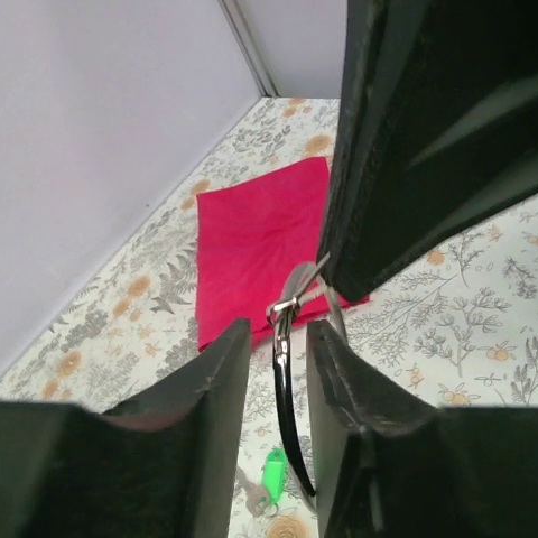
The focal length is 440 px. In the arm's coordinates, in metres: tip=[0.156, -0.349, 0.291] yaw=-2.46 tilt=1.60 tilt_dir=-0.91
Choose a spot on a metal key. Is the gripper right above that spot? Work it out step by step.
Metal key: at (257, 493)
Spot straight below the gripper: (403, 517)
Gap right in the picture ≈ -0.130 m
Gap up in the picture ≈ 0.032 m
Picture right, in the arm's axes = (cos(yaw), sin(yaw)) = (cos(-2.46), sin(-2.46)) = (-0.777, -0.630)
Picture up, in the arm's axes = (-sin(yaw), cos(yaw)) = (0.630, -0.777)
Move = gap right × picture right + gap up × picture up = -0.130 × (-0.777, -0.630) + 0.032 × (0.630, -0.777) = (0.121, 0.057) m
New position = tip + move = (0.156, -0.349) + (0.121, 0.057) = (0.277, -0.292) m
Length of the move = √(0.121² + 0.057²) = 0.134 m
Lined up (within 0.02 m)? 0.134 ≥ 0.02, so no
